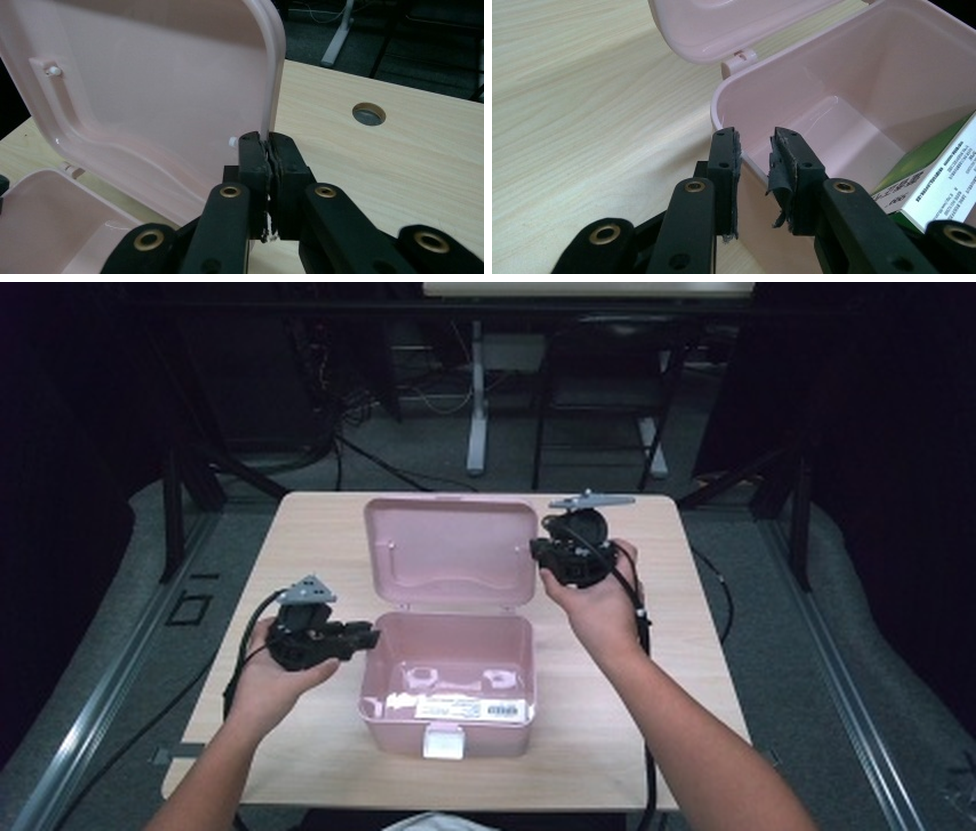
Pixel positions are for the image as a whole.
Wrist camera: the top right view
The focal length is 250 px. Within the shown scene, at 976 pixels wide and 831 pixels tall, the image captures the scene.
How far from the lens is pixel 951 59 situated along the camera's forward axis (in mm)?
204

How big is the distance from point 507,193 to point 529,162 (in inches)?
1.12

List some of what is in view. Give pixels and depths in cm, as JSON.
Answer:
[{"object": "box wall", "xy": [811, 86], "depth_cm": 23.5}]

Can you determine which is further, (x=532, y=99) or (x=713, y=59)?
(x=532, y=99)

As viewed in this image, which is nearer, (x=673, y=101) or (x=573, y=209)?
(x=573, y=209)

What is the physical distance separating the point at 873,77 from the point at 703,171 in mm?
247

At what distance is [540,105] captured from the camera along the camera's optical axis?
0.245 metres

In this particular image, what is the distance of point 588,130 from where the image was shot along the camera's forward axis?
0.239m

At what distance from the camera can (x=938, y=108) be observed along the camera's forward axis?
0.751ft

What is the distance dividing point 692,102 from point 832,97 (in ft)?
0.560

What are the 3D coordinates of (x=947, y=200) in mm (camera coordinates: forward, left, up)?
(147, -127, -38)

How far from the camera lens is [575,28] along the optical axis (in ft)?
1.000

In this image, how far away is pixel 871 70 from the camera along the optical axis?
0.846 feet

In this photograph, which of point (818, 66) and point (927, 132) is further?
point (927, 132)

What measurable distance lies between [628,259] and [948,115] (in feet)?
0.928

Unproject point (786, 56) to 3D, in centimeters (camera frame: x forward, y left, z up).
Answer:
(14.5, -3.0, 4.7)

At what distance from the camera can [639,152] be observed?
0.236m

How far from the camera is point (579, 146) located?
230mm
